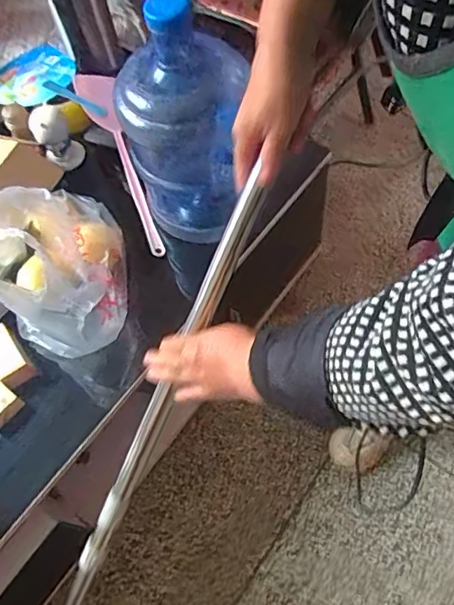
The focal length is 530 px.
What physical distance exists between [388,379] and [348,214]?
119.6 centimetres

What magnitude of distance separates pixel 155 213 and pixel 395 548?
0.79 meters

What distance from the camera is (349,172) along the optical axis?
144.4 cm

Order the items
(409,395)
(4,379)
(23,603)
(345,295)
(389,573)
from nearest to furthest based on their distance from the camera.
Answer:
(409,395), (4,379), (23,603), (389,573), (345,295)

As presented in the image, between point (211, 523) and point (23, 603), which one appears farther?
point (211, 523)

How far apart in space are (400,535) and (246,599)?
32.2 cm

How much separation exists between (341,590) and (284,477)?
23.4cm

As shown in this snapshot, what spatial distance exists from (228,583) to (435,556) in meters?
0.40

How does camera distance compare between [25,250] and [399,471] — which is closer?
[25,250]

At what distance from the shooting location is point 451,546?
1.01 m

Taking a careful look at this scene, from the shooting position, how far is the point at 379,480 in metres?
1.07

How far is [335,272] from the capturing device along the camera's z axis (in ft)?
4.52

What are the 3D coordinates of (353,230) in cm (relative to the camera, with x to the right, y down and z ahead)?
(34.3, -19.3, 141.4)

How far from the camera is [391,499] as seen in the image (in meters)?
1.05

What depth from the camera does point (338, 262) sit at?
138.7 centimetres

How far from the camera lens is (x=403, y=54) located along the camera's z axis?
8.01 inches

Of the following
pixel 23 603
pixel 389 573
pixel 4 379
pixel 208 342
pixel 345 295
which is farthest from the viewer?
pixel 345 295

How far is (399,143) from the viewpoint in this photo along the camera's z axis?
4.759ft

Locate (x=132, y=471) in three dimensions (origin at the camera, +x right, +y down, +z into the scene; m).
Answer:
(-0.114, 0.206, 0.650)

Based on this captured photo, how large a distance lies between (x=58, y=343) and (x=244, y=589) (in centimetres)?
60.1

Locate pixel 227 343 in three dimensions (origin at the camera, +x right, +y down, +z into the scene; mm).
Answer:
(1, 40, 515)

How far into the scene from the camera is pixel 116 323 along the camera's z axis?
0.83m
